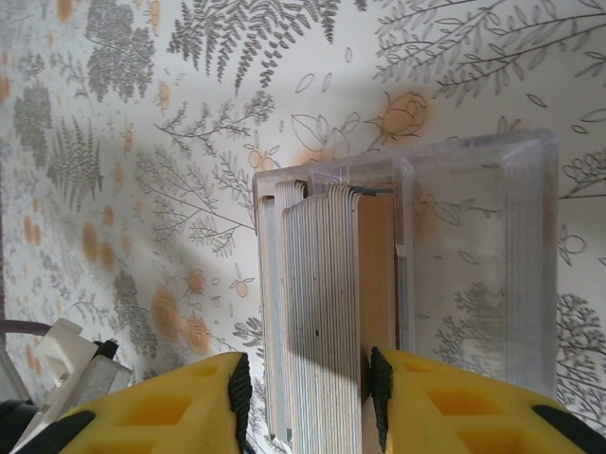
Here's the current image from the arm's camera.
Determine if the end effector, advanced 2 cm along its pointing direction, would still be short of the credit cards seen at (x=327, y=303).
nope
